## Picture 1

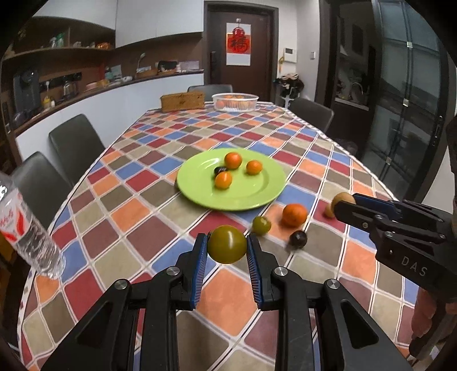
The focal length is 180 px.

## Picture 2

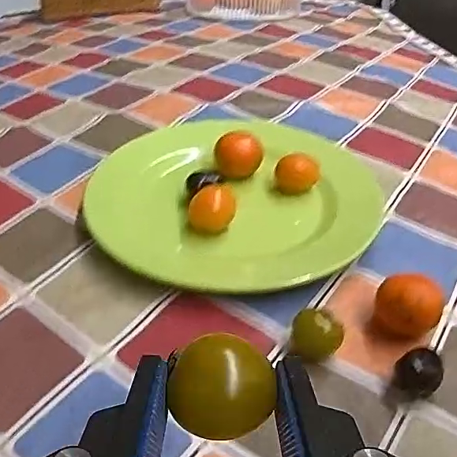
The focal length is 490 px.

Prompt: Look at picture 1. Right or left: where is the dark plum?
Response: Right.

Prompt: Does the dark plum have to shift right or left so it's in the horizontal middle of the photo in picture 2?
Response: Left.

